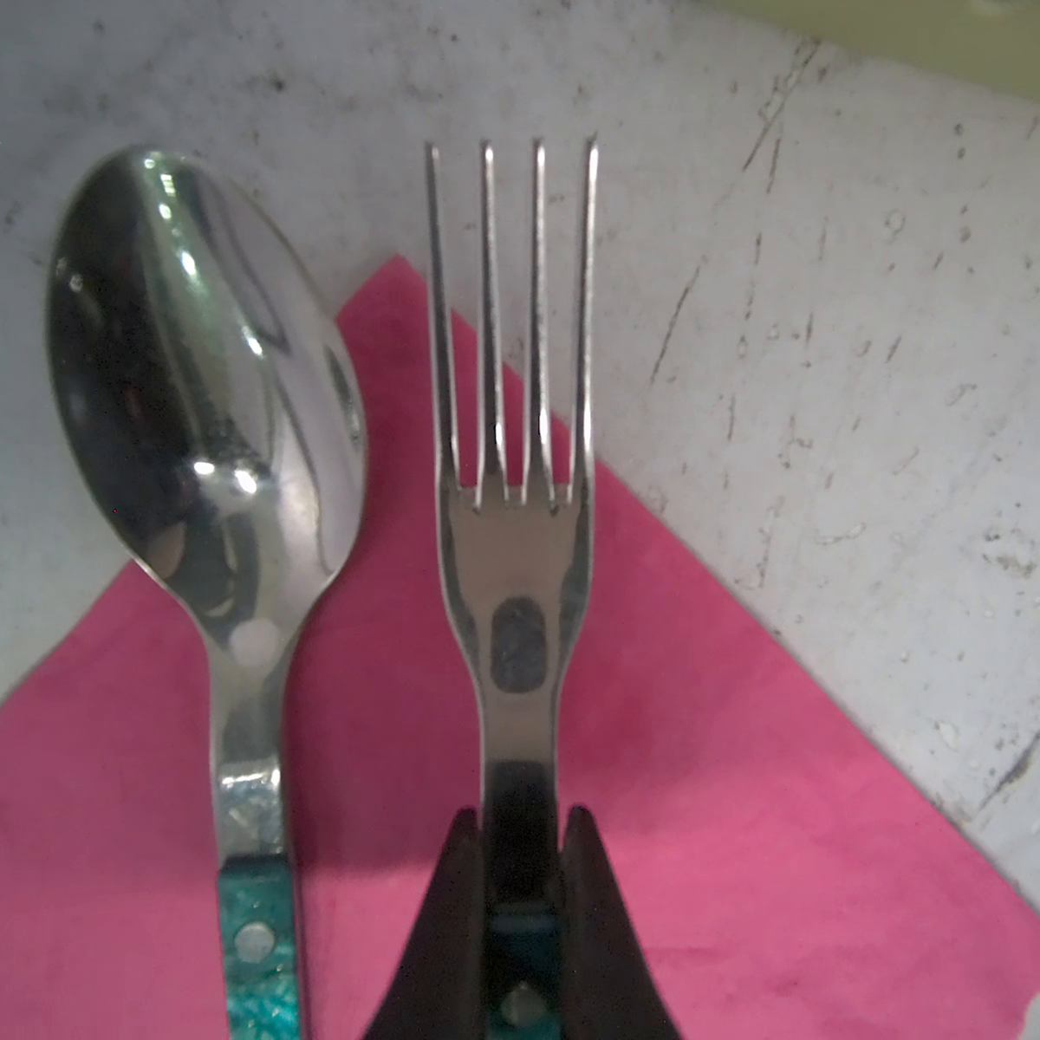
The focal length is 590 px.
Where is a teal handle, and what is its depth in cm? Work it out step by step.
Position in the image: (255, 882)
Opposite edges: (223, 951), (295, 947)
Apparent span = sqrt((295 - 223)**2 + (951 - 947)**2) = 72 px
True span ~ 1.2 cm
Distance from the camera = focal length * true span / apparent span = 590 * 1.2 / 72 = 9.8 cm
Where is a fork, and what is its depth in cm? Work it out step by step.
Position in the image: (515, 529)
Opposite edges: (442, 584), (589, 584)
Apparent span = 589 - 442 = 147 px
True span ~ 2.3 cm
Distance from the camera = focal length * true span / apparent span = 590 * 2.3 / 147 = 9.2 cm
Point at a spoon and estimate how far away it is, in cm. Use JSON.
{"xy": [208, 406], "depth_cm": 7.7}
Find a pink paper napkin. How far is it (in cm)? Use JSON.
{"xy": [23, 919], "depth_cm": 9.9}
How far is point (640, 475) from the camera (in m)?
0.107
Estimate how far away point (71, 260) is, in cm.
7.1
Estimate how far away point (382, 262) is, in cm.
9.6
